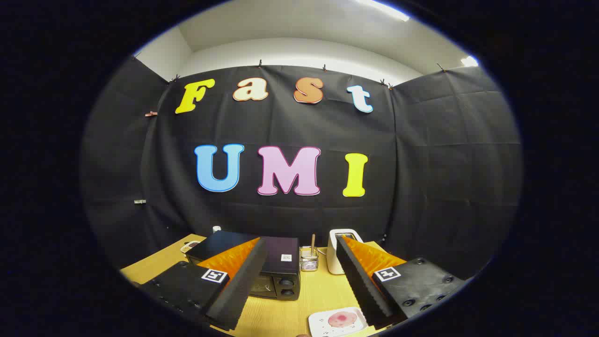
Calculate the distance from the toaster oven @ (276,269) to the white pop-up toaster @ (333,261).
27.9cm.
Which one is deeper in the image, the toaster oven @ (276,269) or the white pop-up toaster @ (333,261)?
The white pop-up toaster.
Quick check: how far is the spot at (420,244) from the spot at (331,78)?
145.9cm.
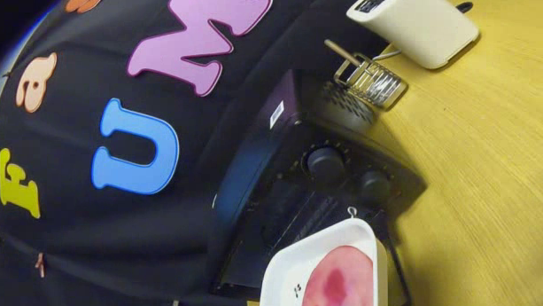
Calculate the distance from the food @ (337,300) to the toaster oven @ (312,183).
15.4cm.
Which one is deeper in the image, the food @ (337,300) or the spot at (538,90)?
The spot at (538,90).
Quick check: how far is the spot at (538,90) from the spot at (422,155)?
18.6cm.
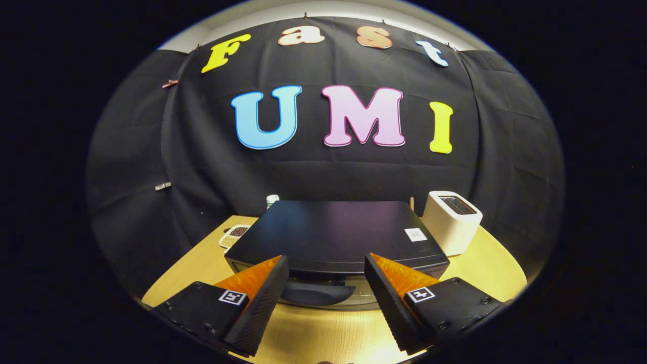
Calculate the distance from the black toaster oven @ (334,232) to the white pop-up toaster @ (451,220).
32.6cm.
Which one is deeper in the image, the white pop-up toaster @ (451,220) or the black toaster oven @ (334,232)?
The white pop-up toaster.
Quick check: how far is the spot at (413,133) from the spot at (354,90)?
33.7cm.
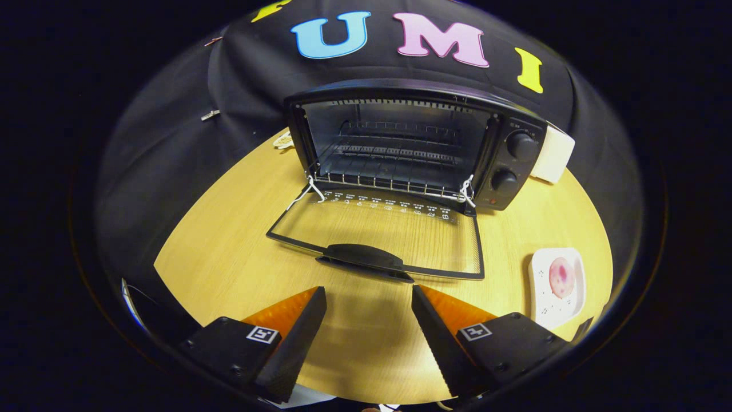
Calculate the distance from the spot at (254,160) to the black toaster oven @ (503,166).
59.8cm.
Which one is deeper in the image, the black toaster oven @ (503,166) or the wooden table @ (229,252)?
The wooden table.
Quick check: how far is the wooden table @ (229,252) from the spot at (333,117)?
32.0cm.
